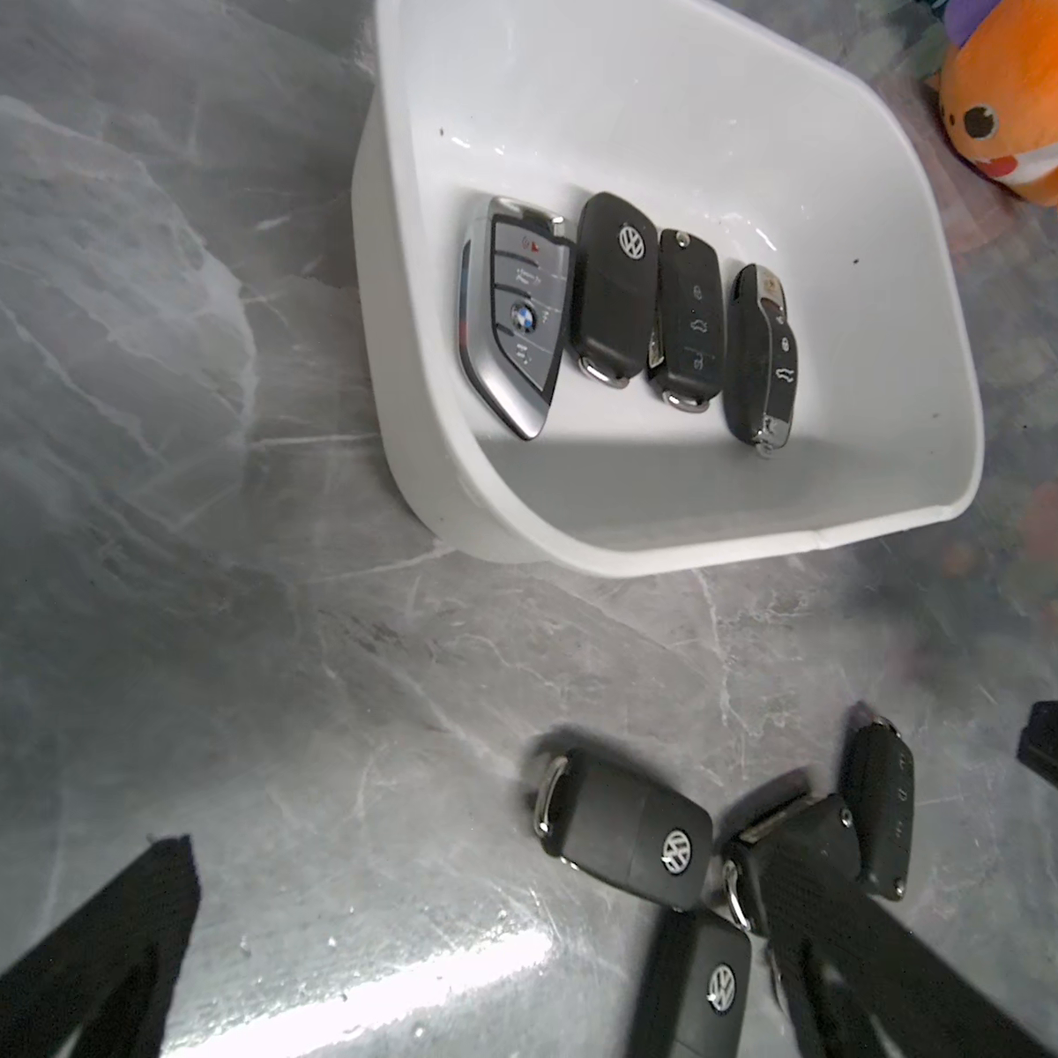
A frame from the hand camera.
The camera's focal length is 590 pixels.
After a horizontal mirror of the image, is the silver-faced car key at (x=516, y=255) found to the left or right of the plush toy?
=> right
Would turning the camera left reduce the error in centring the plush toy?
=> no
